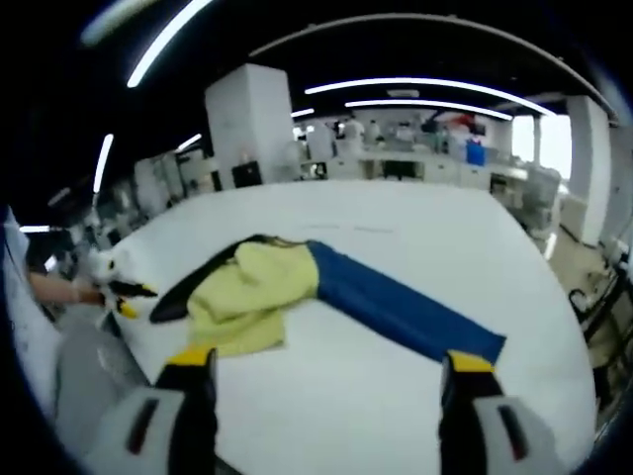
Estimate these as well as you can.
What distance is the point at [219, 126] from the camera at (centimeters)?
about 256.8 centimeters
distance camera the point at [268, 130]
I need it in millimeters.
about 2657 millimeters
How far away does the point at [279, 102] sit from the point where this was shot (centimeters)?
about 268.7 centimeters
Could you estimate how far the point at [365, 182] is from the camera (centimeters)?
about 101.7 centimeters
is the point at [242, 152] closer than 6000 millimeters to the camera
yes
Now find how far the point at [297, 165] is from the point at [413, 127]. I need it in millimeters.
about 3948 millimeters
